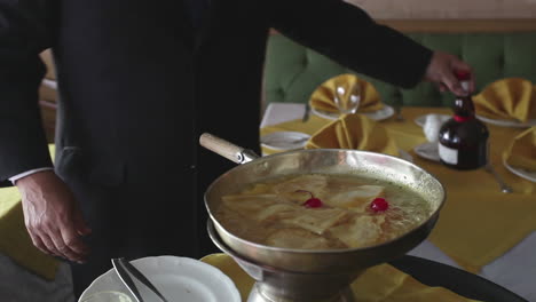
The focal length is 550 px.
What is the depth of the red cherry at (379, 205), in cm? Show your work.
Opposite edges: (370, 205), (389, 205)
Real span ≈ 2.3 cm
Span in pixels = 389 - 370 = 19 px
Depth = focal length * real span / span in pixels = 550 * 2.3 / 19 = 66.6 cm
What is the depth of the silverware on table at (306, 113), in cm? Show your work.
Opposite edges: (307, 103), (304, 122)
Real span ≈ 6.5 cm
Span in pixels = sqrt((307 - 304)^2 + (122 - 103)^2) = 19 px
Depth = focal length * real span / span in pixels = 550 * 6.5 / 19 = 188.2 cm
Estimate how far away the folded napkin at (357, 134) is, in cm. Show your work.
Opposite edges: (305, 145), (399, 152)
Real span ≈ 24.4 cm
Span in pixels = sqrt((399 - 305)^2 + (152 - 145)^2) = 94 px
Depth = focal length * real span / span in pixels = 550 * 24.4 / 94 = 142.8 cm
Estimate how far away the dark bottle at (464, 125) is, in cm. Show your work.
Opposite edges: (463, 70), (463, 170)
Real span ≈ 24.2 cm
Span in pixels = 170 - 70 = 100 px
Depth = focal length * real span / span in pixels = 550 * 24.2 / 100 = 133.1 cm
